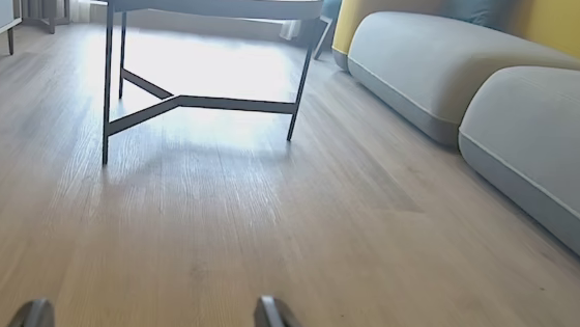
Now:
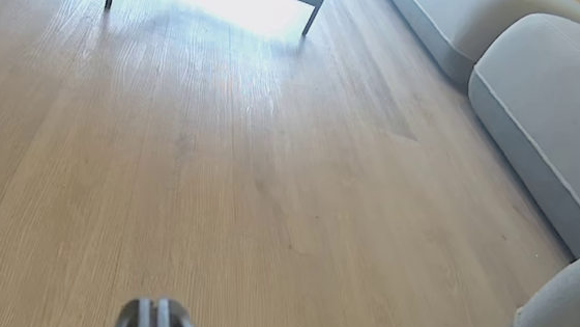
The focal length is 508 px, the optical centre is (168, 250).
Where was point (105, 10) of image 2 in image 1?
[103, 167]
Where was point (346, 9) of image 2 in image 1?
[323, 106]
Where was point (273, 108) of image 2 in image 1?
[276, 216]
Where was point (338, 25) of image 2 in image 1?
[318, 122]
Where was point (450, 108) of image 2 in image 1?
[447, 171]
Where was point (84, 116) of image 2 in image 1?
[99, 270]
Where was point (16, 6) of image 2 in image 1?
[23, 182]
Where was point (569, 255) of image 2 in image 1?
out of view
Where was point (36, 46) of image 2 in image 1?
[46, 214]
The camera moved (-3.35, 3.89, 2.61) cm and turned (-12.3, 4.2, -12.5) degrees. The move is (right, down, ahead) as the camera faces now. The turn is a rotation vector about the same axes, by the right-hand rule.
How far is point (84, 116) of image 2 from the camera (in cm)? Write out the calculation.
Match in image 1: (99, 270)
Lens distortion: small
Without the rotation = (99, 270) rotated by (12.3, -4.2, 12.5) degrees = (69, 140)
Parallax in y = 140 - 116 = 24 px
Pixels from centre = 140 - 250 = -110 px
Depth = (focal length * move down - pixels from centre * move ahead) / parallax = (508 * 3.89 - (-110) * 2.61) / 24 = (1976.12 - (-287.1)) / 24 = 2263.22 / 24 = 94.3 cm
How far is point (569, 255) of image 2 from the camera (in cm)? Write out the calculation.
Match in image 1: out of view, so can't triangulate
Estimated depth: about 115.0 cm
